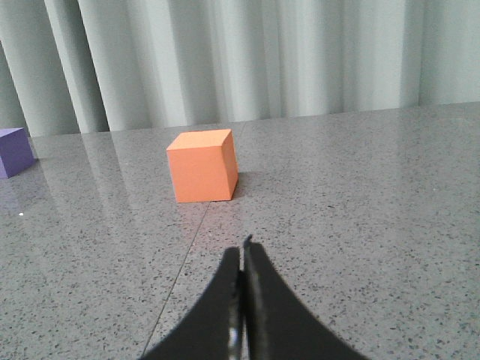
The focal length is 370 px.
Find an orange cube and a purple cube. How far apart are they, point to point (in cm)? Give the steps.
Orange cube: at (201, 166), depth ≈ 38.3 cm
Purple cube: at (13, 152), depth ≈ 54.7 cm
Gap across the image ≈ 29.1 cm
Depth gap = 54.7 − 38.3 = 16.4 cm
Total distance = √(gap across the image² + depth gap²) = √(29.1² + 16.4²) = 33.4 cm
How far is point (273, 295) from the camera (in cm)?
8.3
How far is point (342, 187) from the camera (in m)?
0.392
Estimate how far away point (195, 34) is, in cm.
67.5
